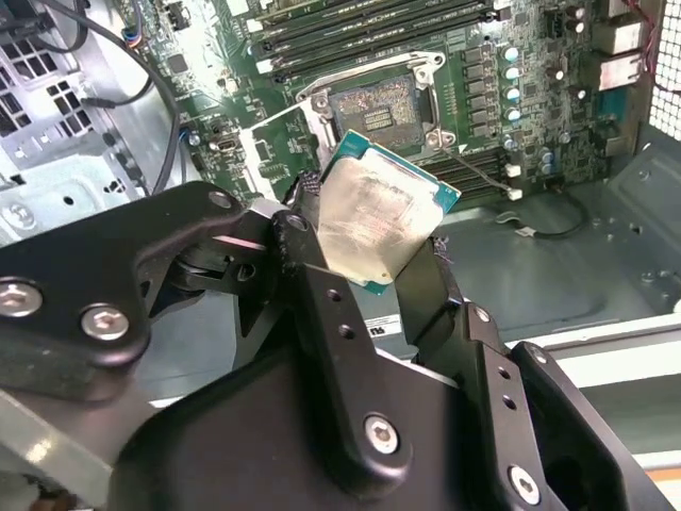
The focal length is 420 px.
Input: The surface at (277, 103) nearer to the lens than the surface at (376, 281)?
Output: No
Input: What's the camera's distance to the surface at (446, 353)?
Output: 0.110 m
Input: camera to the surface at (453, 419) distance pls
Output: 0.081 m
